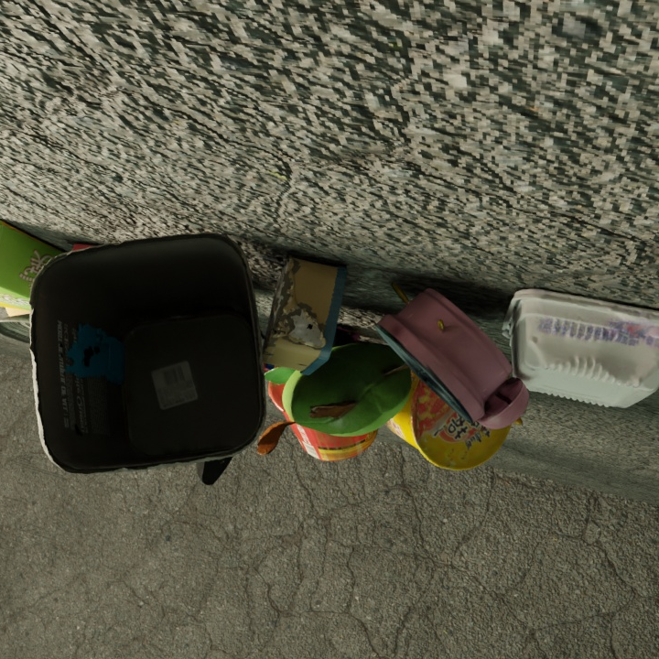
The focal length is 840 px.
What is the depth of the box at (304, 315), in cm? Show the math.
Edge pixels: (315, 261), (293, 368)
True size ≈ 10.3 cm
Size in the image = sqrt((315 - 293)^2 + (368 - 261)^2) = 109 px
Depth = focal length * true size / size in the image = 840 * 10.3 / 109 = 79.4 cm
